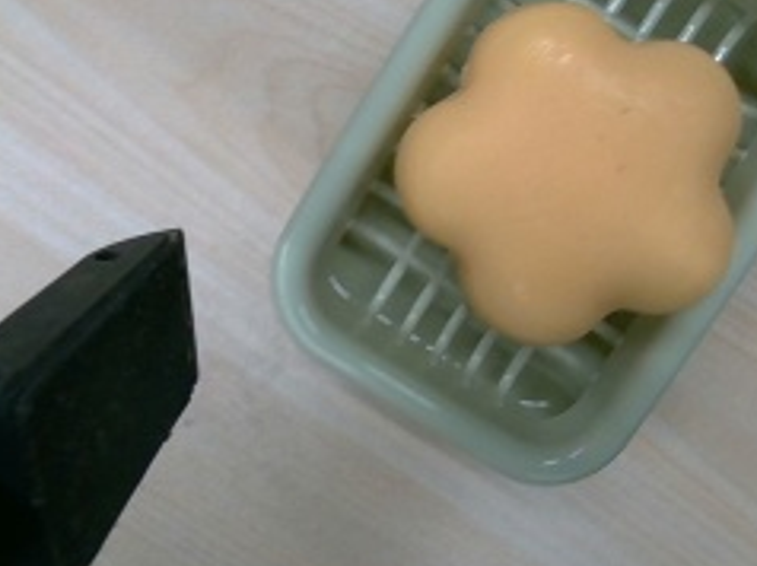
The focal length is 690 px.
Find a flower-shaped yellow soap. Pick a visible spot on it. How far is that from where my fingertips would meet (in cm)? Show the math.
Where the fingertips would meet: at (489, 259), depth ≈ 11.2 cm
Flower-shaped yellow soap: at (561, 163), depth ≈ 12.2 cm
Forward = object depth − fingertip depth = 12.2 − 11.2 = 1.0 cm
Right of the fingertips ≈ 1.4 cm
Down from the fingertips ≈ -1.6 cm
Straight-line distance = √(forward² + right² + down²) = √(1.0² + 1.4² + (-1.6)²) = 2.3 cm
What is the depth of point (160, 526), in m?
0.182
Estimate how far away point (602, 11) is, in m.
0.159
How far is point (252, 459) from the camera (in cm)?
18.1
